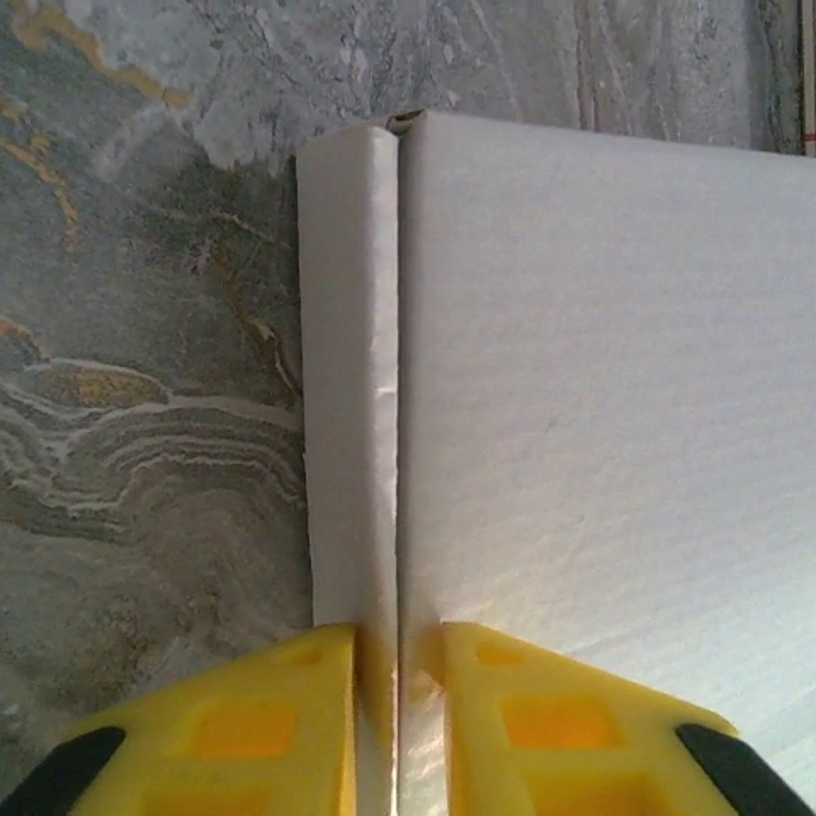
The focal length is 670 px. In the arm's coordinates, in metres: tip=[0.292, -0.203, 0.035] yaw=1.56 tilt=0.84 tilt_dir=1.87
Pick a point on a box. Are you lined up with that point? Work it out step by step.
Box: pixel (612, 369)
Where the gripper would land if lowered straight down: (395, 660)
Gap right in the image ≈ 0.039 m
Gap up in the image ≈ 0.037 m
Image right, in the arm's axes = (cos(yaw), sin(yaw)) = (cos(1.56), sin(1.56)) = (0.011, 1.000)
Image up, in the arm's axes = (-sin(yaw), cos(yaw)) = (-1.000, 0.011)
Move = gap right × image right + gap up × image up = 0.039 × (0.011, 1.000) + 0.037 × (-1.000, 0.011) = (-0.037, 0.039) m
Target = tip + move = (0.292, -0.203) + (-0.037, 0.039) = (0.255, -0.164) m
Length of the move = √((-0.037)² + 0.039²) = 0.054 m
Lined up (within 0.02 m)? 0.054 ≥ 0.02, so no
